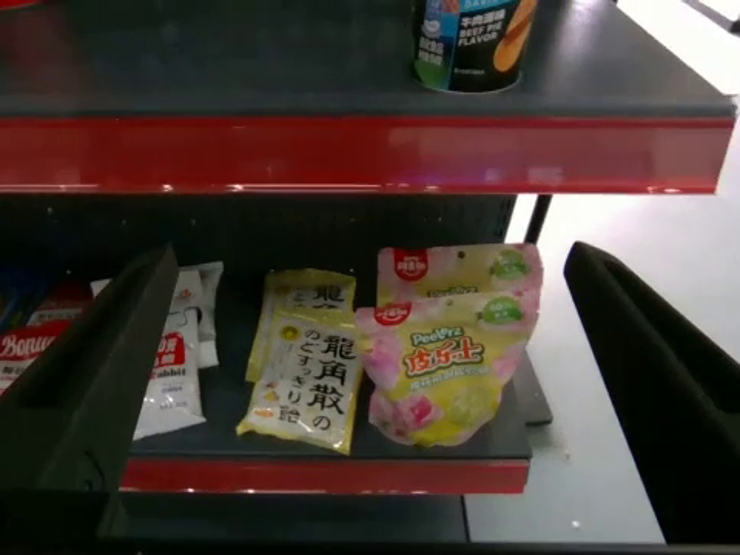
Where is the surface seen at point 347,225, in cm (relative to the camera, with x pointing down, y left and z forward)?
(-7.1, 3.1, 71.1)

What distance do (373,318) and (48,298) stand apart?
524mm

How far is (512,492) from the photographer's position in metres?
0.60

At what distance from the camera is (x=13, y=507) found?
0.193ft

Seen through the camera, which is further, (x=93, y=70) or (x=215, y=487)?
(x=215, y=487)

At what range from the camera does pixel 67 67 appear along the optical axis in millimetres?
303

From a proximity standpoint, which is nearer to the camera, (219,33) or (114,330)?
(114,330)

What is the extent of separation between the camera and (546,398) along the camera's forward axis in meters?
1.24

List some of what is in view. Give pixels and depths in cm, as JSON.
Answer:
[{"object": "green-and-black can", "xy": [475, 39], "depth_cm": 25.7}]

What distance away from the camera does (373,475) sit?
582 mm

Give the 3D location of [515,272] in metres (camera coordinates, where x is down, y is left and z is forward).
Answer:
(-0.005, -0.148, 0.527)

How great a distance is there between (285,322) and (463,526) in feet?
1.76

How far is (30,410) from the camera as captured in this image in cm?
7.2

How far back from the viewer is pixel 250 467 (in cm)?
57.3

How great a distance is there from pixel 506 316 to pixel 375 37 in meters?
0.28

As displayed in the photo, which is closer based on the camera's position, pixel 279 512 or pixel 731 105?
pixel 731 105

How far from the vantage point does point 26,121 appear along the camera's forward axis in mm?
251

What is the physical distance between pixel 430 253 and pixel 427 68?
0.888 feet
